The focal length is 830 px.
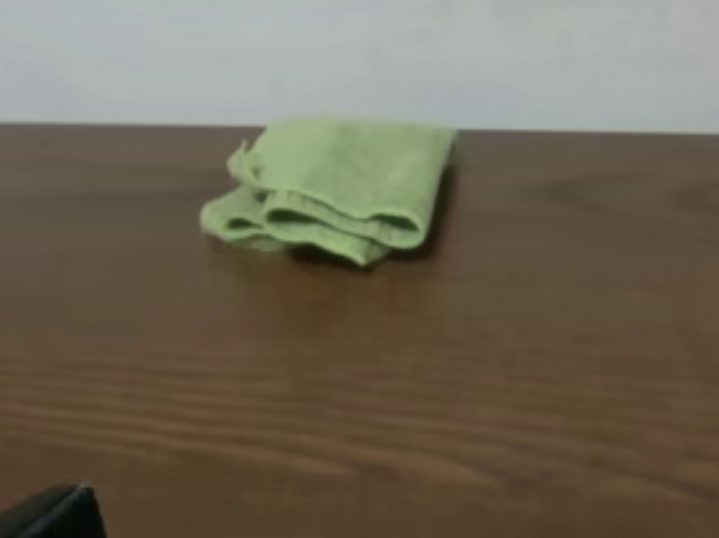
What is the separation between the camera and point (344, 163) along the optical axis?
0.498 m

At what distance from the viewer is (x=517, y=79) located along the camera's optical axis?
0.625m

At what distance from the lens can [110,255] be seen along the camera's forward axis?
0.521 m

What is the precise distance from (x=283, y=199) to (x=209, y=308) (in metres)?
0.070

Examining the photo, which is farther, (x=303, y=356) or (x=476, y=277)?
(x=476, y=277)

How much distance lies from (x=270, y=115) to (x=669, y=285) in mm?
390

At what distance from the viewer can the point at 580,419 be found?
34.8 centimetres

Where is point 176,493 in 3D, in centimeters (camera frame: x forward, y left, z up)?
(34.6, 7.1, -9.0)

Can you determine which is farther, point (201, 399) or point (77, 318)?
point (77, 318)

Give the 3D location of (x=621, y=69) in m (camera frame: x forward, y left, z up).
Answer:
(0.597, -0.197, 0.150)

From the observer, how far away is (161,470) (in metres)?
0.359

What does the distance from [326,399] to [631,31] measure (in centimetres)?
37.4

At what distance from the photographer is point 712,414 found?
33.9 centimetres

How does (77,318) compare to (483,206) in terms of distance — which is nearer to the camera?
(77,318)

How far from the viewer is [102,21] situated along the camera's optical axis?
699 mm

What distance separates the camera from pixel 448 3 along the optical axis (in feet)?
2.008

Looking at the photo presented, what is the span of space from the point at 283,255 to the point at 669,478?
263 mm

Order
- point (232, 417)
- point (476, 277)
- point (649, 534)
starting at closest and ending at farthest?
point (649, 534) → point (232, 417) → point (476, 277)

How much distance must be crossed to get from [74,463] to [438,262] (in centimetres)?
21.1

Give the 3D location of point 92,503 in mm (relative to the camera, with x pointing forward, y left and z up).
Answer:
(101, 30, -27)

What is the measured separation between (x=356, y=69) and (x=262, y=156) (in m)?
0.184

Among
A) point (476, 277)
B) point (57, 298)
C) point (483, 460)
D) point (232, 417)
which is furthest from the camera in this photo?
point (57, 298)

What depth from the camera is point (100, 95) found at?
0.733 m
